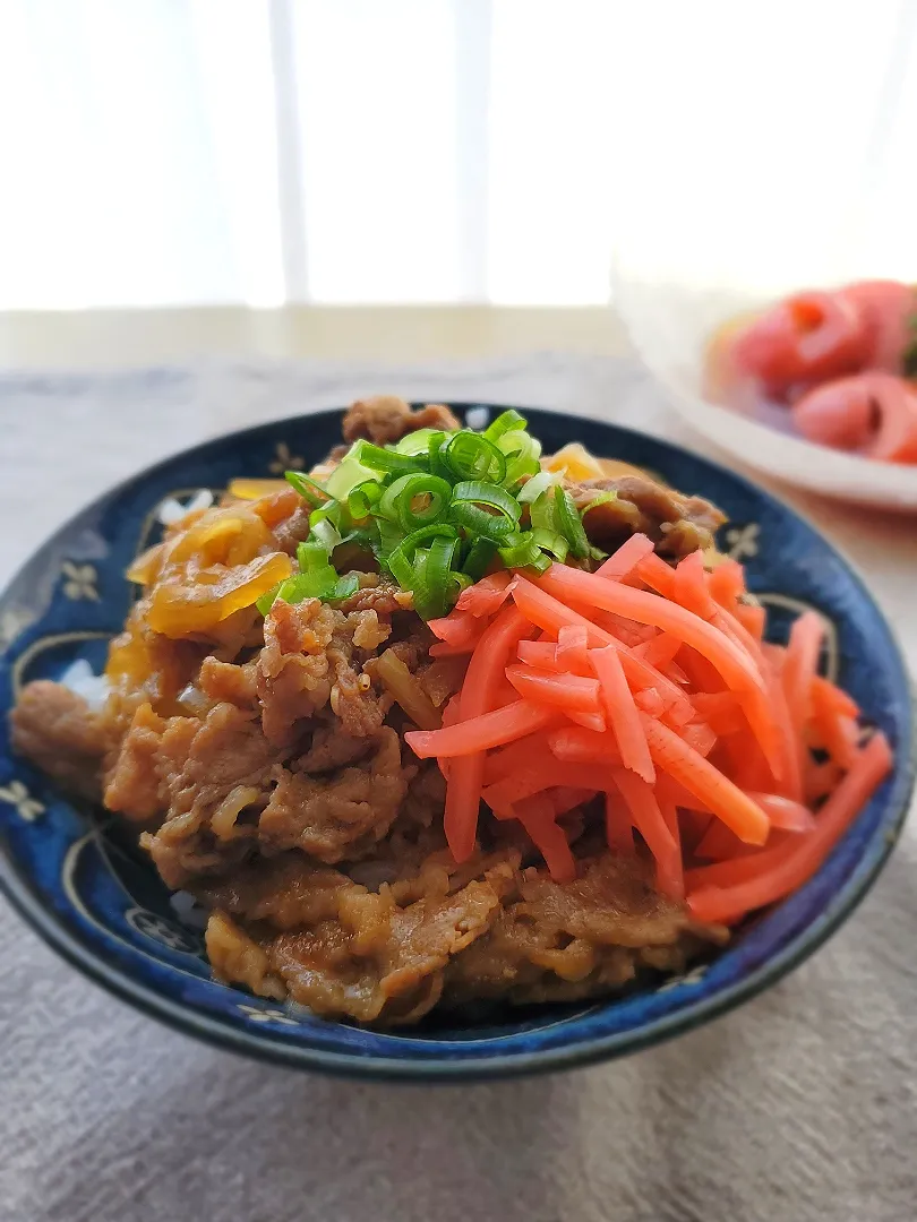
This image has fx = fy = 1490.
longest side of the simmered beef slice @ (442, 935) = 8cm.
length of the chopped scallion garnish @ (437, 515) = 7cm.
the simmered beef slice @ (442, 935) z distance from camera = 24cm.
